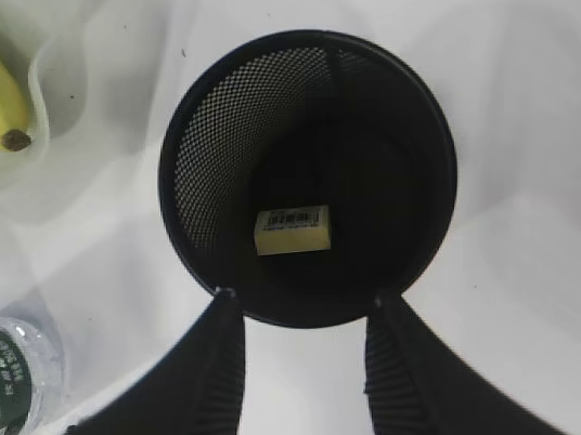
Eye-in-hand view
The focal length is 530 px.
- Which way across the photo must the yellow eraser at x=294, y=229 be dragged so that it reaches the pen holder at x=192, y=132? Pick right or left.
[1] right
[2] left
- [2] left
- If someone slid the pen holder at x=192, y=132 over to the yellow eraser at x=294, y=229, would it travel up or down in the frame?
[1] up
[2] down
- [2] down
